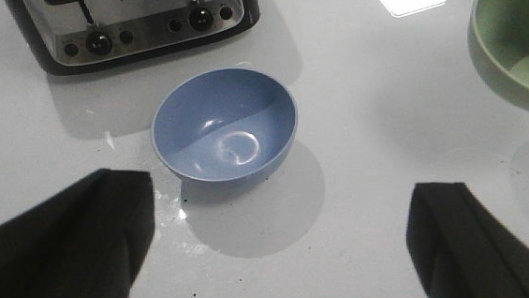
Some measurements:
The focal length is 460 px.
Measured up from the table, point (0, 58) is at zero centimetres.
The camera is thirty-eight centimetres above the table.
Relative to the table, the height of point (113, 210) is thirty centimetres.
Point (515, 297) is thirty centimetres above the table.
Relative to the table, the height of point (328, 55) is zero centimetres.
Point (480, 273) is thirty centimetres above the table.
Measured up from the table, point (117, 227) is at thirty centimetres.
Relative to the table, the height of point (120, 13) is seven centimetres.
